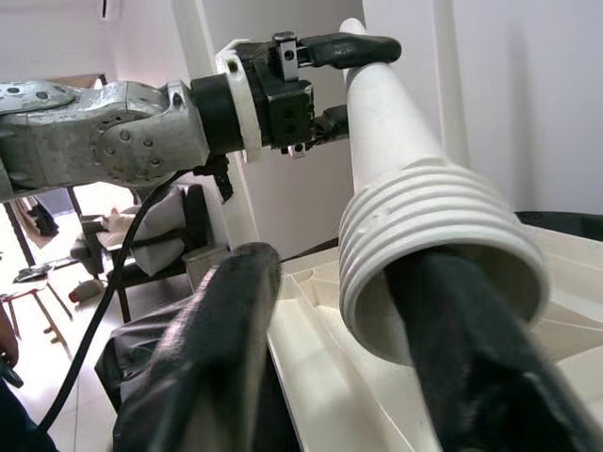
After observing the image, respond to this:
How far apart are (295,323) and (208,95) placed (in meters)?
0.271

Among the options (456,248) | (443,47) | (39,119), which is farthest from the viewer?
(443,47)

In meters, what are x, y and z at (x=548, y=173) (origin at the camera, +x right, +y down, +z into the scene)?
(0.372, -0.073, 0.572)

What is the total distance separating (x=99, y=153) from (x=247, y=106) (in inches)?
3.37

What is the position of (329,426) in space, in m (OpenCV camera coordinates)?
(0.018, 0.142, 0.264)

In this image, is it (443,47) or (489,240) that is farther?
(443,47)

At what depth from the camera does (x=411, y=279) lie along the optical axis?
75 mm

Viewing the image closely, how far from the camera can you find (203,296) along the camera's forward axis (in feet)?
0.234

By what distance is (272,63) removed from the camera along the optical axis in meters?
0.231

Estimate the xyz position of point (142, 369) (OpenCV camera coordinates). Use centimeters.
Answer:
(-17.9, 16.5, 42.1)

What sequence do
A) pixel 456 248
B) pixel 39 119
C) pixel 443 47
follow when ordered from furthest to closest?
1. pixel 443 47
2. pixel 39 119
3. pixel 456 248

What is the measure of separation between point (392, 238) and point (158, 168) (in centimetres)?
17.5

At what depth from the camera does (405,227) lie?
0.255ft

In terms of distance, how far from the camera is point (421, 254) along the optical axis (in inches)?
2.91

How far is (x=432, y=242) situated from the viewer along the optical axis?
7.3cm

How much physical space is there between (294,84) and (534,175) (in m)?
0.519

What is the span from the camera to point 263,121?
0.230 m

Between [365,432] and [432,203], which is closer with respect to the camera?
[432,203]

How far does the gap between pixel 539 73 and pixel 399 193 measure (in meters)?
0.605

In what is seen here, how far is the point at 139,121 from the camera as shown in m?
0.203

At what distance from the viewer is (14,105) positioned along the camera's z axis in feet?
0.649

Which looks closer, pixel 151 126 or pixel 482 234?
pixel 482 234
